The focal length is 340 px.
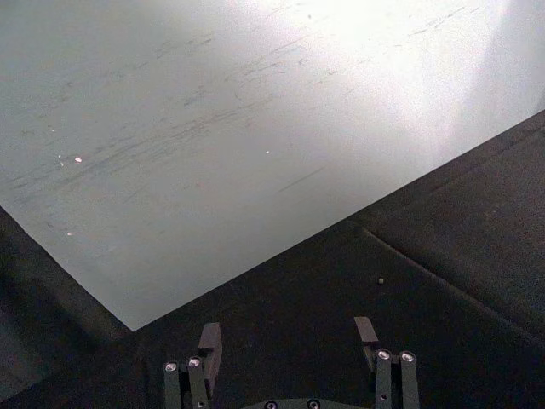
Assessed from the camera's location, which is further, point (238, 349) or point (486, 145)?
point (486, 145)

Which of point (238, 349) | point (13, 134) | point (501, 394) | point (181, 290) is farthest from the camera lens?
point (181, 290)

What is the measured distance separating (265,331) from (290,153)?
1.498 ft

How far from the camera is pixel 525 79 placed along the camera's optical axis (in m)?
0.88

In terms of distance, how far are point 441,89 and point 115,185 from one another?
760 mm

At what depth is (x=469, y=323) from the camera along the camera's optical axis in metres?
0.27

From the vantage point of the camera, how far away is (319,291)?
1.148ft

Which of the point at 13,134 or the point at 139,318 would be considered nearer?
the point at 13,134

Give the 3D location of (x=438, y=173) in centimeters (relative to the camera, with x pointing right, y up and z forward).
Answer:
(22.7, 3.6, 46.0)

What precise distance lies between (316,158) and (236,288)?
1.377ft

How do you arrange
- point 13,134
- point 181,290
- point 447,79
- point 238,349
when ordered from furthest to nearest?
point 447,79 > point 181,290 > point 13,134 > point 238,349

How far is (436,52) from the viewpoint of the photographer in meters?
0.76

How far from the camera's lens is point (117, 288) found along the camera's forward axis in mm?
694

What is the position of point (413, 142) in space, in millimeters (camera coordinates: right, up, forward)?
(343, 139, 822)

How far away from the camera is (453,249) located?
34.0 centimetres

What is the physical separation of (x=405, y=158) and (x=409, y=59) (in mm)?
228

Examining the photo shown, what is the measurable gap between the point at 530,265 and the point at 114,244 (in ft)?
2.15

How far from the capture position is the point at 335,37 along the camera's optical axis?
0.67 metres

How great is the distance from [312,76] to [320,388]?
58.2 cm

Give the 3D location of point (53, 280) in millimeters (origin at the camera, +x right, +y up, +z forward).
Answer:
(-360, -133, 543)

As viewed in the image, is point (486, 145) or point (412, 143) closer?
point (486, 145)

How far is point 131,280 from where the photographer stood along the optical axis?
698 millimetres

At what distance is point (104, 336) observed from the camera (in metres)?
0.59
